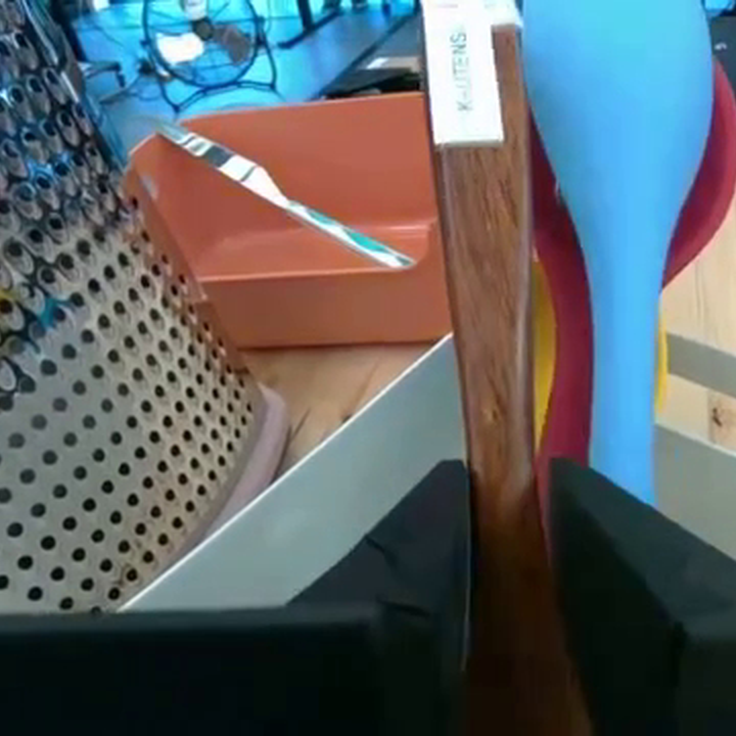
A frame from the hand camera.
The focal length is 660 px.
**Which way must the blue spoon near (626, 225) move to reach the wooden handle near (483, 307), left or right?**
left

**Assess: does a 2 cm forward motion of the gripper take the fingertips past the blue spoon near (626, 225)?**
no

